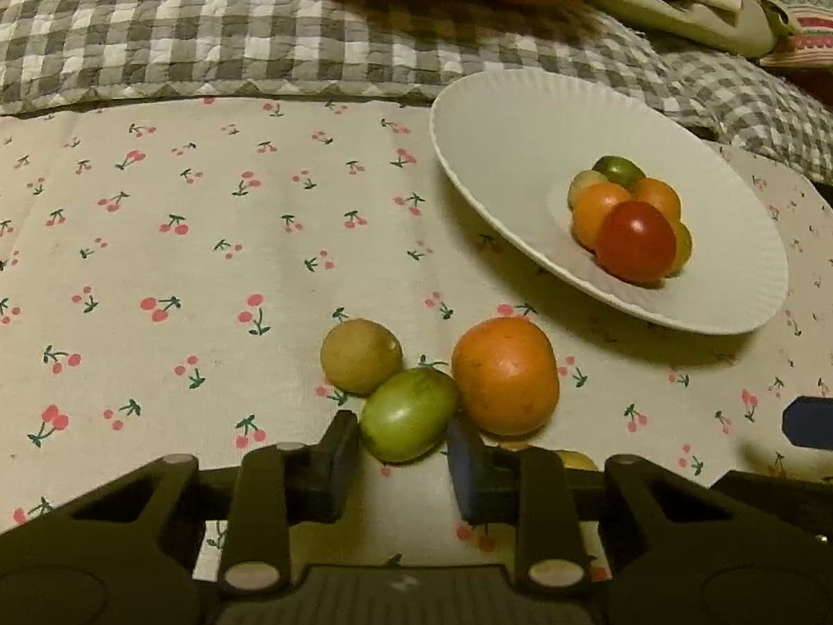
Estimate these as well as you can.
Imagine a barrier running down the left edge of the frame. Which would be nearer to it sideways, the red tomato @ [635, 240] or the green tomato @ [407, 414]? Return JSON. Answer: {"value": "the green tomato"}
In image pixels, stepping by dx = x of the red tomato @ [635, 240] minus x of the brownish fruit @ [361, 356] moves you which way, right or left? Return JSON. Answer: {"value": "right"}
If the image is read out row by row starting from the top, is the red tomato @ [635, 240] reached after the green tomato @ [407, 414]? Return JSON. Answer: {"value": "no"}
